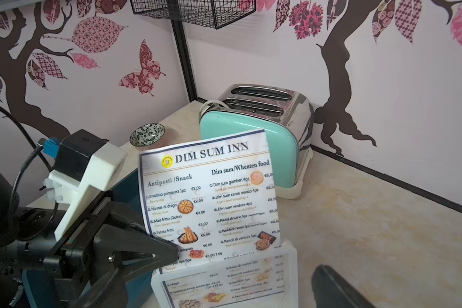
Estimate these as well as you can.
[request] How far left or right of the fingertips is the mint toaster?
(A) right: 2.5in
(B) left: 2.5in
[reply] (A)
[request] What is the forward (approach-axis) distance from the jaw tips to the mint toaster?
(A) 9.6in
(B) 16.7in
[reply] (B)
